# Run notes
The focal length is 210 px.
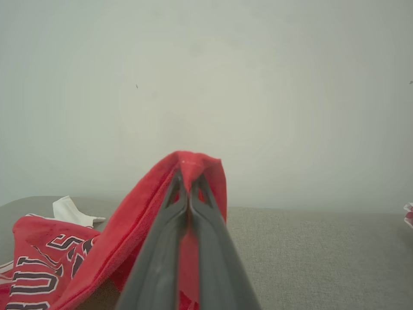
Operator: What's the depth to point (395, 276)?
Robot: That's 9.3 inches.
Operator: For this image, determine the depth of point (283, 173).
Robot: Close to 20.4 inches.
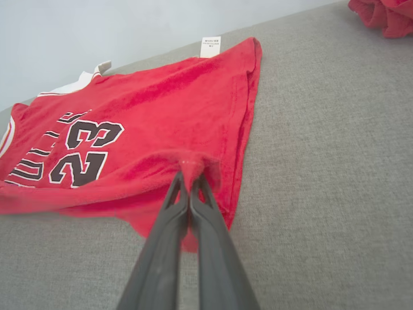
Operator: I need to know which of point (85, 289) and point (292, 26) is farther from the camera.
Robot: That would be point (292, 26).
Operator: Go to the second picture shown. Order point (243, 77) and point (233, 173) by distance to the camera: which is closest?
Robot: That would be point (233, 173).
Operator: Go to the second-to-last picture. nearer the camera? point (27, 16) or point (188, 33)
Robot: Point (188, 33), I think.
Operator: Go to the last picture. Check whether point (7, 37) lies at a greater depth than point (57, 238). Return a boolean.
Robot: true
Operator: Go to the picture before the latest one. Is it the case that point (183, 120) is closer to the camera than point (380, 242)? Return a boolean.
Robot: false
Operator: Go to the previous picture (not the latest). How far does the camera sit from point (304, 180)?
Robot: The camera is 20.1 inches from point (304, 180).
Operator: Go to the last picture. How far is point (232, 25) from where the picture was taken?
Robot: Roughly 20.7 inches.
